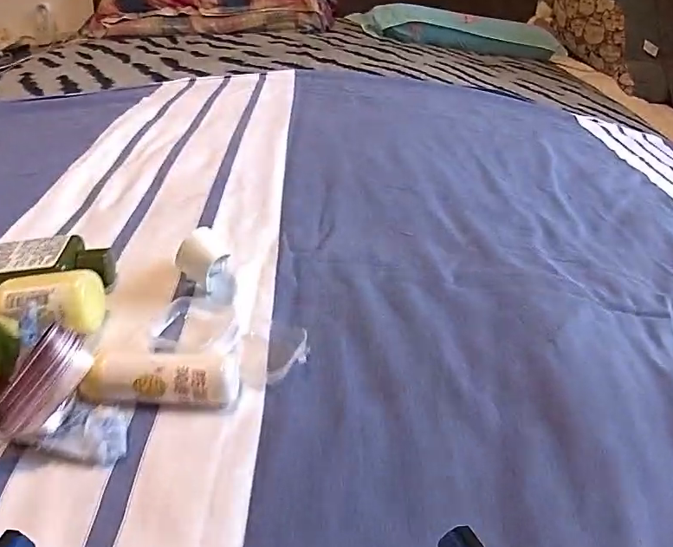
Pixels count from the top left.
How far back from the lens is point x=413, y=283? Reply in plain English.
Measured from the camera, point x=413, y=283 is 0.288 meters away.

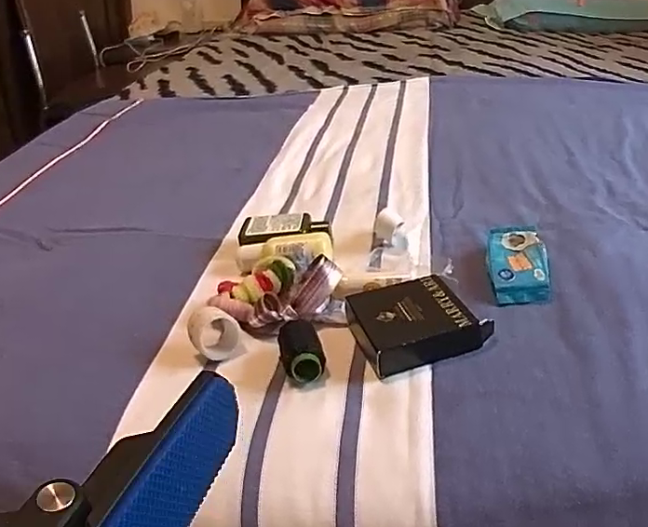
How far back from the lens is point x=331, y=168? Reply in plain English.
Measured from the camera, point x=331, y=168 is 0.684 meters away.

